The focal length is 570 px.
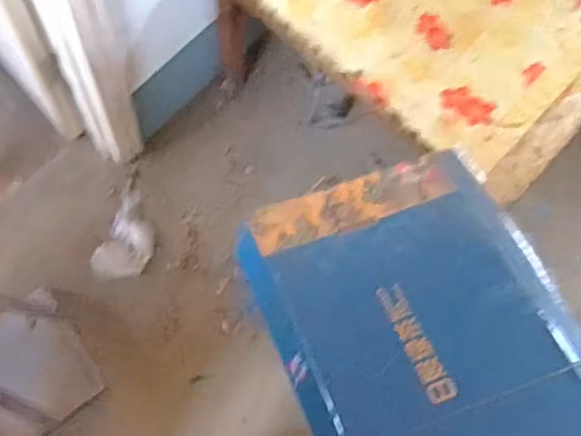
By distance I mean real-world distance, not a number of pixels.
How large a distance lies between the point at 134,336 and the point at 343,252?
2.433ft

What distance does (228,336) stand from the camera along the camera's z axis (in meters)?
1.243

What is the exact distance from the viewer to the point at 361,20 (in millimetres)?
1054

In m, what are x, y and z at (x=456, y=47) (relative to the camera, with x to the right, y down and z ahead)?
(0.279, -0.277, 1.054)

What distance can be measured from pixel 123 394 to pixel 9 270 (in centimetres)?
41.1

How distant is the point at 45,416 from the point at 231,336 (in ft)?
1.407

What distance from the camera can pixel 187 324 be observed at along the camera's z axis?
1.238 meters

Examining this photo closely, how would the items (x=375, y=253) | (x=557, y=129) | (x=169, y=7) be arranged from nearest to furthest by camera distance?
(x=375, y=253) < (x=557, y=129) < (x=169, y=7)

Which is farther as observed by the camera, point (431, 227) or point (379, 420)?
point (431, 227)

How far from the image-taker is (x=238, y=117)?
1.429 meters

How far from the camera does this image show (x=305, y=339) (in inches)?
22.63

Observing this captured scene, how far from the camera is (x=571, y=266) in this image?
4.770ft

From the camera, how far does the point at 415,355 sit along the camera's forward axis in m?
0.559

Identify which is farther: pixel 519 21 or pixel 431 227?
pixel 519 21

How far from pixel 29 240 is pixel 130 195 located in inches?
10.25

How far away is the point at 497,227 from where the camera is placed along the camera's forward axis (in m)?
0.647

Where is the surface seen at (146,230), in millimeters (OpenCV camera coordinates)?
(-334, 36, 1307)

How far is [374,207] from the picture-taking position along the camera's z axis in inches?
25.99

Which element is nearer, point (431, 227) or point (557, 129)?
point (431, 227)

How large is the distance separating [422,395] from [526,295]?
15.4 centimetres

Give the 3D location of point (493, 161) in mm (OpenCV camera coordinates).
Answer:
(335, -83, 995)

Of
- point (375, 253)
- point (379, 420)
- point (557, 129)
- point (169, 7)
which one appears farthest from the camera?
point (169, 7)

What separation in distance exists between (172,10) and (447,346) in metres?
0.851
